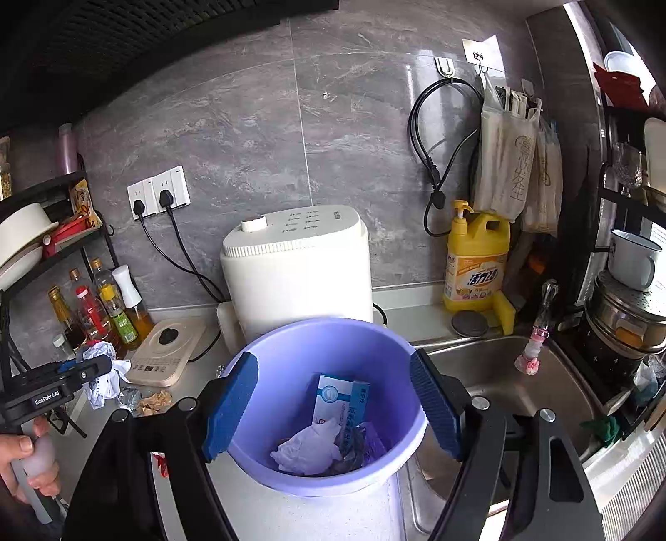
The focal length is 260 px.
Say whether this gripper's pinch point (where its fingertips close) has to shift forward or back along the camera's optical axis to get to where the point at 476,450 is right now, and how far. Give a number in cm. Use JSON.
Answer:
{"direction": "back", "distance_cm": 7.9}

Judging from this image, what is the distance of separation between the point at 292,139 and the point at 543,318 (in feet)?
1.786

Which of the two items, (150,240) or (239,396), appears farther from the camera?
(150,240)

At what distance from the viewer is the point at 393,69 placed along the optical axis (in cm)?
34.5

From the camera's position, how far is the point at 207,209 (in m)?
0.473

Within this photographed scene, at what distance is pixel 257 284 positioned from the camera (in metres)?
0.292

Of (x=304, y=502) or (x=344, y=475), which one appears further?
(x=304, y=502)

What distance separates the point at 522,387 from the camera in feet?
1.393

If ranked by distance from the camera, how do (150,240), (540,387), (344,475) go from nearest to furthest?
(344,475) → (540,387) → (150,240)

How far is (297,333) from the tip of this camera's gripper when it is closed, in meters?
0.163

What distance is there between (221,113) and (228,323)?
0.403 m

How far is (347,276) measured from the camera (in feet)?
0.990

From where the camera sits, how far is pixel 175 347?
1.550 feet

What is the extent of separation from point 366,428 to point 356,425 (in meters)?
0.020

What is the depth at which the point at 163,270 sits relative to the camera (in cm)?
53.6

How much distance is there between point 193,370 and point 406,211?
21.29 inches

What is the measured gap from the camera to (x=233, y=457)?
147 mm

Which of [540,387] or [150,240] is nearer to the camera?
[540,387]

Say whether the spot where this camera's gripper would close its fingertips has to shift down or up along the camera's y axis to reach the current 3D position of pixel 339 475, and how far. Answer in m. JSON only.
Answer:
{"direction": "down", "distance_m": 0.087}

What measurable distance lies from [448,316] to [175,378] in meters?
0.576

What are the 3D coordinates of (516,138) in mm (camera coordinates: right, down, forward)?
(338, -270, 322)

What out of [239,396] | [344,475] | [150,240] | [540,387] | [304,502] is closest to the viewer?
[239,396]

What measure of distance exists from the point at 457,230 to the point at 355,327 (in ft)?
1.000

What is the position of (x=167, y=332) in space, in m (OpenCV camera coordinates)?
(-0.385, 0.110, 0.499)

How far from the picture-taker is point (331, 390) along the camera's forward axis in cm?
29.1

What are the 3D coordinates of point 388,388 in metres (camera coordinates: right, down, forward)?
(0.063, 0.117, 0.270)

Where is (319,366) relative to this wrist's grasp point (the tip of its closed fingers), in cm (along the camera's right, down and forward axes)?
(-1.7, 6.5, 18.1)
